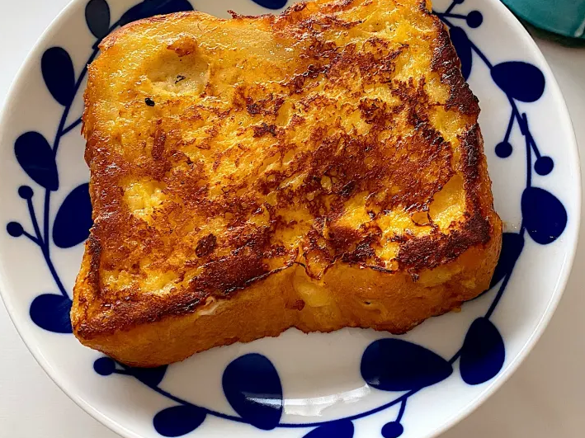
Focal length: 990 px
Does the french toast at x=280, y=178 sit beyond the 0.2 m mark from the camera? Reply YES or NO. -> YES.
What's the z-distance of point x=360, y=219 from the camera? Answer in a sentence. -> Point x=360, y=219 sits 31.2 cm from the camera.
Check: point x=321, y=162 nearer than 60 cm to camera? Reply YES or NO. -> YES.
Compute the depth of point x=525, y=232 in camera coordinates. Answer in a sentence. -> In this image, the depth of point x=525, y=232 is roughly 32.5 cm.
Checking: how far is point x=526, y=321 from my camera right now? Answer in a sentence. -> Relative to the camera, point x=526, y=321 sits at a depth of 31.0 cm.
